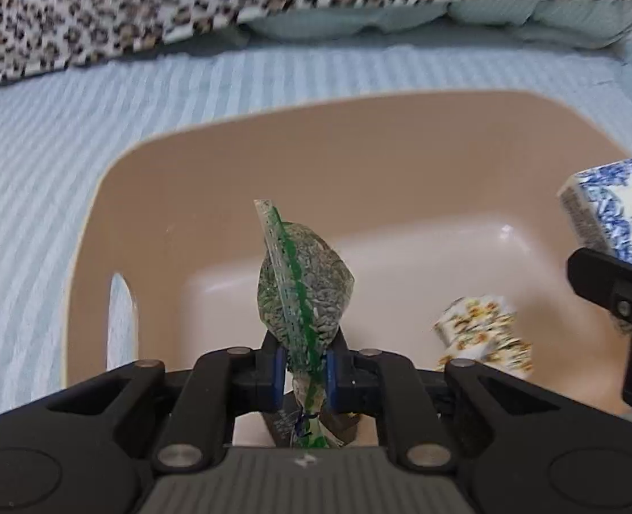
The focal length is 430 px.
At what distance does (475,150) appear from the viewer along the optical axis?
0.892 ft

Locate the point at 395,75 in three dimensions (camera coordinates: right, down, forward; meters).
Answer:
(0.095, -0.213, 0.465)

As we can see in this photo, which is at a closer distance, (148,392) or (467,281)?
(148,392)

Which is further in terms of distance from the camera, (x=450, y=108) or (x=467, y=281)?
(x=467, y=281)

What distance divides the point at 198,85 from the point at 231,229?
26.5 cm

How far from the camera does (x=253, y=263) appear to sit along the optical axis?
11.26 inches

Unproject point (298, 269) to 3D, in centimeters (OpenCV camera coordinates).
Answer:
(-0.5, 0.4, 12.4)

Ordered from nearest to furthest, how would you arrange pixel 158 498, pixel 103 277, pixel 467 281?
1. pixel 158 498
2. pixel 103 277
3. pixel 467 281

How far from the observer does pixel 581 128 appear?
23.1 cm

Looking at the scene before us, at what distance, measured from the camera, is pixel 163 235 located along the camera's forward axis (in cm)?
24.2

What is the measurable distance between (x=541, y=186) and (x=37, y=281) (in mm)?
383

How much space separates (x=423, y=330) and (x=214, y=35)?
49.6 centimetres

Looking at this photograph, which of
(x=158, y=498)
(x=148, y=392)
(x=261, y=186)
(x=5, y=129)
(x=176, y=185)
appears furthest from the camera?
(x=5, y=129)

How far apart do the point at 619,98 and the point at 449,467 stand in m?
0.62

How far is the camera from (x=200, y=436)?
0.216 feet

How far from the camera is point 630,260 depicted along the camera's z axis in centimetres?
12.2

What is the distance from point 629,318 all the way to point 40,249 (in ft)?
1.21

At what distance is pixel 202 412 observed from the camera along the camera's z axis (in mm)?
73

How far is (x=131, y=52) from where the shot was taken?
503 mm

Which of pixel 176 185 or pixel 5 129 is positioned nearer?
pixel 176 185

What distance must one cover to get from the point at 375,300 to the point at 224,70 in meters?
0.35

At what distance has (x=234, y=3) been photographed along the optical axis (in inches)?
18.06

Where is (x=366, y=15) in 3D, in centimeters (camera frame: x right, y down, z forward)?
(7.2, -33.0, 51.4)
